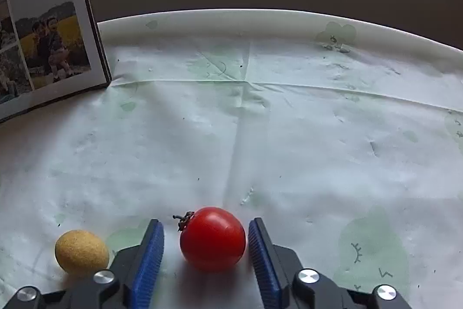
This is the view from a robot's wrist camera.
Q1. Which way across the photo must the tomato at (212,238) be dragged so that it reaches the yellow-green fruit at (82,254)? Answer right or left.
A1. left

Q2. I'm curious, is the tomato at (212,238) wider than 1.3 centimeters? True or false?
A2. true

